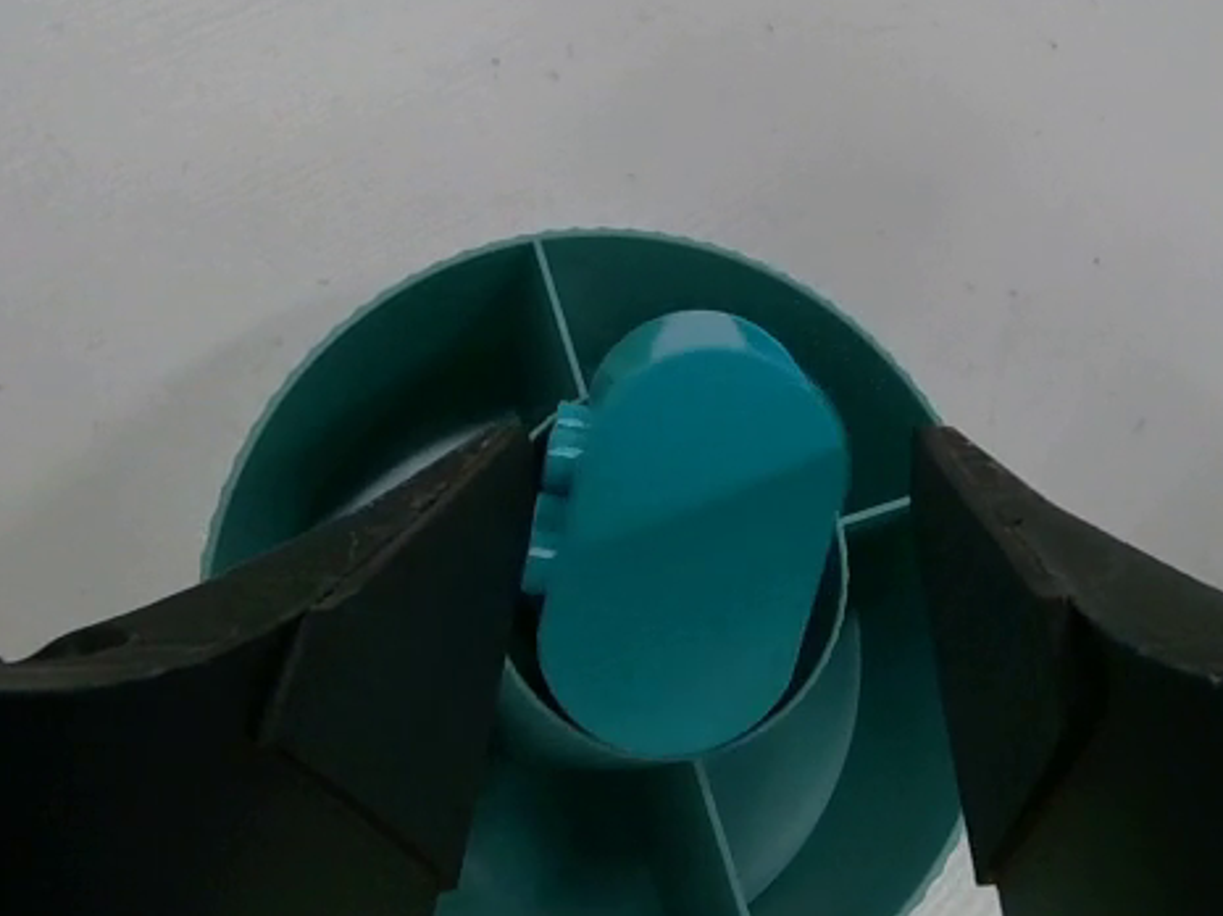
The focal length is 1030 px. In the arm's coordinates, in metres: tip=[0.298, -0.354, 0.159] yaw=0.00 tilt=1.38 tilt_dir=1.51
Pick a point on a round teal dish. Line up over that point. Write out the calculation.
Round teal dish: at (795, 835)
Going straight down, the gripper lands at: (714, 447)
Gap right in the image ≈ 0.052 m
Gap up in the image ≈ -0.048 m
Image right, in the arm's axes = (cos(yaw), sin(yaw)) = (cos(0.00), sin(0.00)) = (1.000, 0.000)
Image up, in the arm's axes = (-sin(yaw), cos(yaw)) = (0.000, 1.000)
Move = gap right × image right + gap up × image up = 0.052 × (1.000, 0.000) + (-0.048) × (0.000, 1.000) = (0.052, -0.048) m
Target = tip + move = (0.298, -0.354) + (0.052, -0.048) = (0.350, -0.402) m
Distance to move = √(0.052² + (-0.048)²) = 0.071 m
Lined up to begin with (within 0.02 m)? 0.071 ≥ 0.02, so no
